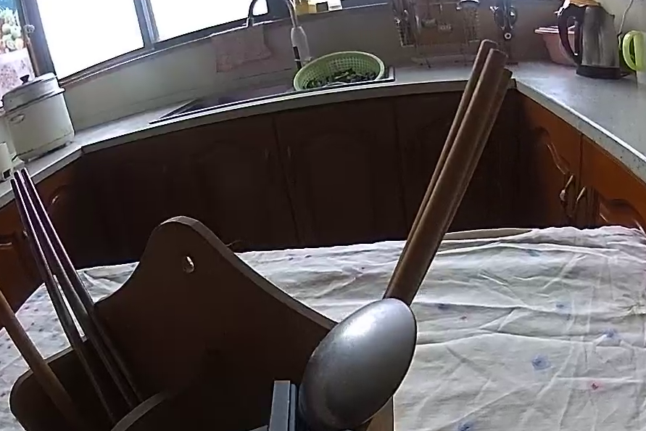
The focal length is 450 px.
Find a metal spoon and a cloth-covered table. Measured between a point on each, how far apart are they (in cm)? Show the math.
Metal spoon: pixel (360, 368), depth: about 9.5 cm
Cloth-covered table: pixel (574, 360), depth: about 28.0 cm
Offset in the image plane: about 19.8 cm
Depth offset = 28.0 - 9.5 = 18.5 cm
Total distance = sqrt(offset in the image plane^2 + depth offset^2) = sqrt(19.8^2 + 18.5^2) = 27.1 cm
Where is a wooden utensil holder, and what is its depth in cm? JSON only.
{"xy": [197, 331], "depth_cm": 16.7}
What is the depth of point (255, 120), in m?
1.25
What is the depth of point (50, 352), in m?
0.43
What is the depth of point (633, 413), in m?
0.23
